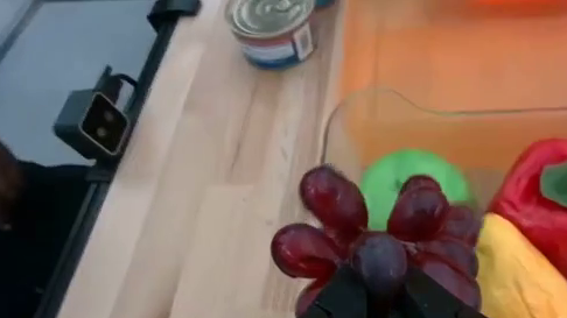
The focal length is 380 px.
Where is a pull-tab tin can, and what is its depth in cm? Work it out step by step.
Pixel: (268, 19)
Edge pixels: (233, 32), (314, 32)
Size in the image = 314 − 233 = 81 px
True size ≈ 7.4 cm
Distance from the camera = focal length × true size / size in the image = 380 × 7.4 / 81 = 34.7 cm
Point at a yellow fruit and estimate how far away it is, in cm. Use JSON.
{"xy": [533, 303], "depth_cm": 18.4}
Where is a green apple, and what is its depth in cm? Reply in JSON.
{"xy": [406, 163], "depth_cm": 22.1}
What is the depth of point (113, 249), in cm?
30.6
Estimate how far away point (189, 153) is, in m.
0.340
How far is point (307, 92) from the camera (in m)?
0.356
